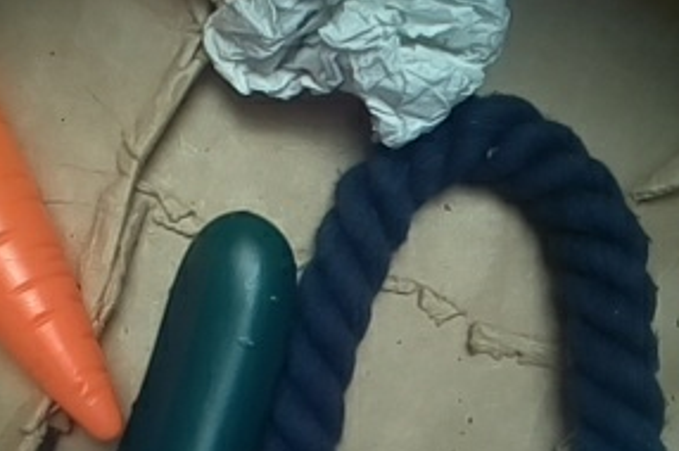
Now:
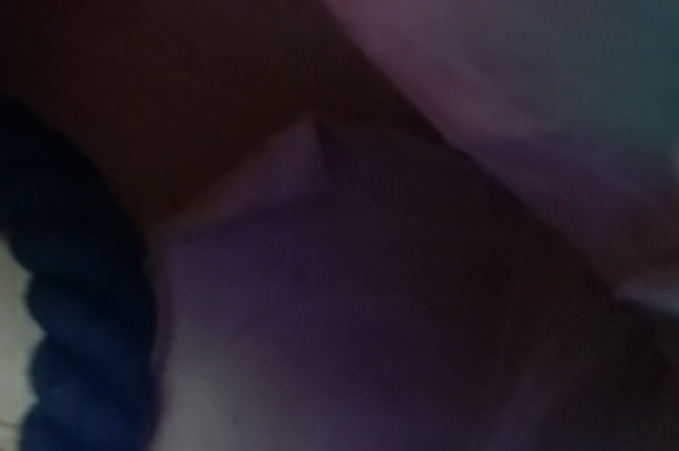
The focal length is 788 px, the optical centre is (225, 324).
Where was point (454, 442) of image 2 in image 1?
out of view
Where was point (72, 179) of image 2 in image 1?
[577, 158]
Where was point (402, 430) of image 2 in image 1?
out of view
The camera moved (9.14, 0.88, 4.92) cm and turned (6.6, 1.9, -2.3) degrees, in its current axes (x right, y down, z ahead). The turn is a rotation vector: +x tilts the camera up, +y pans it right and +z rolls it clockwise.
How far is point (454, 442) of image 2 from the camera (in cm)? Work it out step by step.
Match in image 1: out of view, so can't triangulate
Estimated depth ≈ 11.8 cm
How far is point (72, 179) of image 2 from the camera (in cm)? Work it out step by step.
Match in image 1: (577, 158)
Lens distortion: small
With the camera's turn undone = (577, 158) rotated by (-6.6, -1.9, 2.3) degrees = (545, 266)
Disparity in x = 545 − 72 = 473 px
Pixels from centre = 545 − 225 = 320 px
Depth = (focal length × move right − pixels from centre × move ahead) / disparity = (788 × 9.14 − 320 × 4.92) / 473 = (7202.32 − 1574.4) / 473 = 5627.92 / 473 = 11.9 cm
